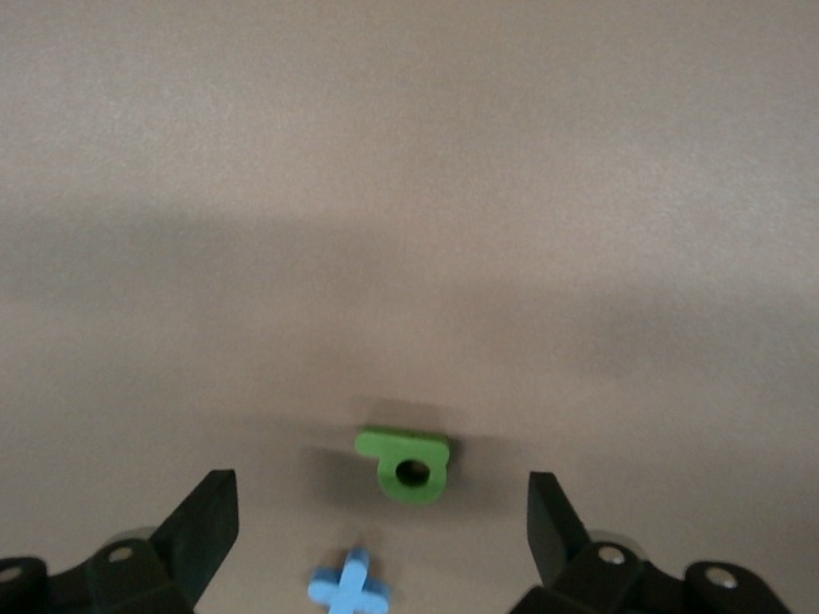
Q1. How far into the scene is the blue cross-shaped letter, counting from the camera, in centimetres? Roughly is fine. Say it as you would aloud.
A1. Eighteen centimetres

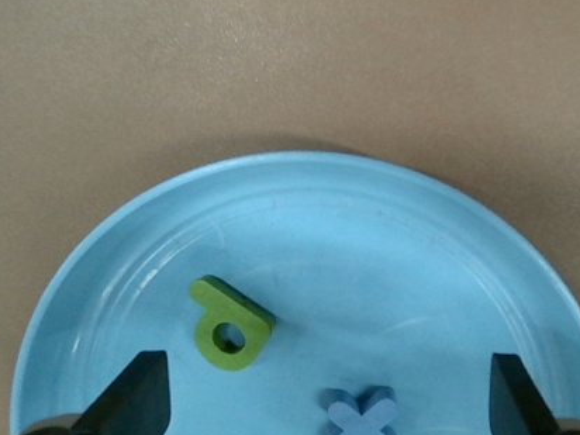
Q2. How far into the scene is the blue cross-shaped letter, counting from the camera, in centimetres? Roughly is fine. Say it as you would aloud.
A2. Nineteen centimetres

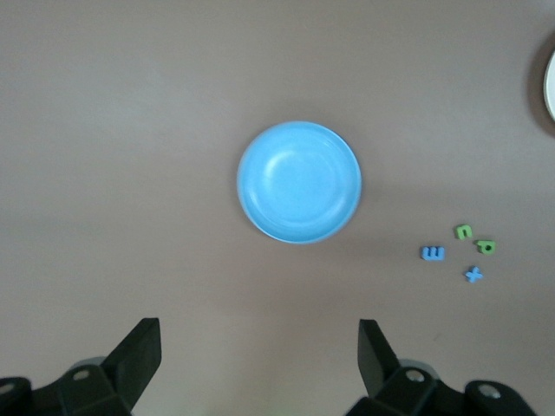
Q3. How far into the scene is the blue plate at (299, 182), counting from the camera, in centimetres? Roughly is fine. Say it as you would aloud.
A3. Fifty-seven centimetres

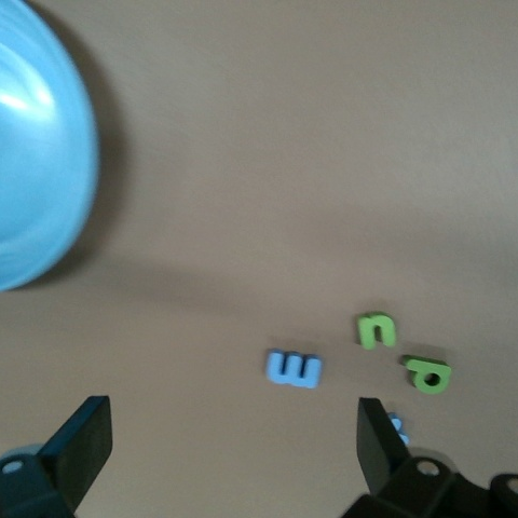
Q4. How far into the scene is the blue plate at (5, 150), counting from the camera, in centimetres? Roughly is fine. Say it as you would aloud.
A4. Twenty-eight centimetres

